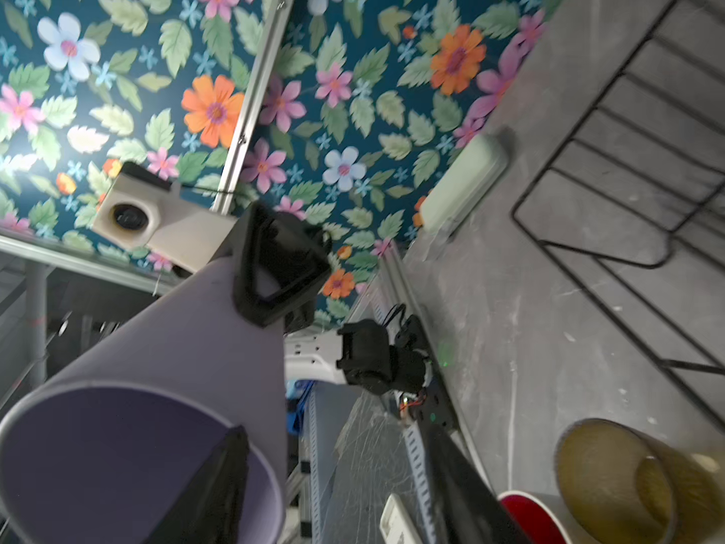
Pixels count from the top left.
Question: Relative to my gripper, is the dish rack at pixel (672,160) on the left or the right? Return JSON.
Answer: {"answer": "right"}

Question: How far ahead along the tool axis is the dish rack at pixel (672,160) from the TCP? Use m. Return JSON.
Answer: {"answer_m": 0.249}

